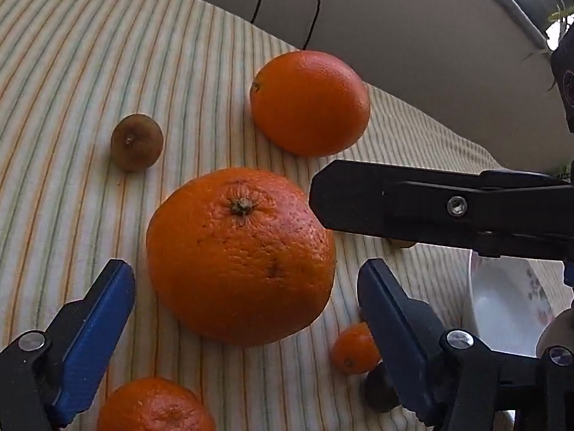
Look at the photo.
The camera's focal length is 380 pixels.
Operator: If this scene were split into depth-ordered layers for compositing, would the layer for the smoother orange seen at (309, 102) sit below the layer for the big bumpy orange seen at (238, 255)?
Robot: yes
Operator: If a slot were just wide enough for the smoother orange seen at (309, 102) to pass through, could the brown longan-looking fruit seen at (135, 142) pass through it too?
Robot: yes
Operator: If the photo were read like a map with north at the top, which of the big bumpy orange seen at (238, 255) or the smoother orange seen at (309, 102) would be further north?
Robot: the smoother orange
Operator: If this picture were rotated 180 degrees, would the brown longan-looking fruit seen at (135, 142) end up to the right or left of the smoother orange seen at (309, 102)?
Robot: right
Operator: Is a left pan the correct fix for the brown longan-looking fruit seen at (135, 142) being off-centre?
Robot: yes
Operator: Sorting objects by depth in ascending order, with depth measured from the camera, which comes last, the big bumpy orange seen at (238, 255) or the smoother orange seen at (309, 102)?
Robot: the smoother orange
